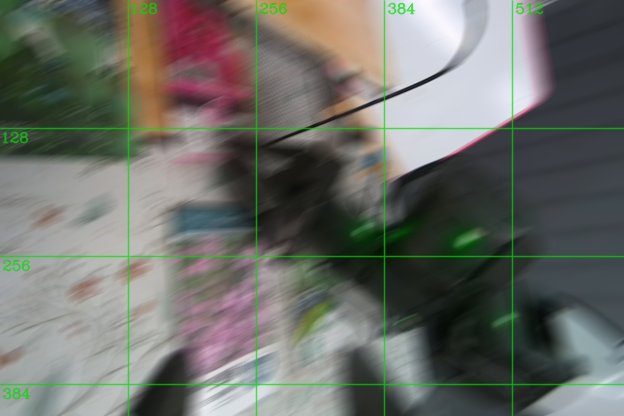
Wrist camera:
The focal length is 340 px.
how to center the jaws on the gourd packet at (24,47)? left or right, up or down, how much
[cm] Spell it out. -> Left fifteen centimetres, up six centimetres
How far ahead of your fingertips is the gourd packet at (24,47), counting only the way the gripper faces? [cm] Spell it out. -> Fifteen centimetres
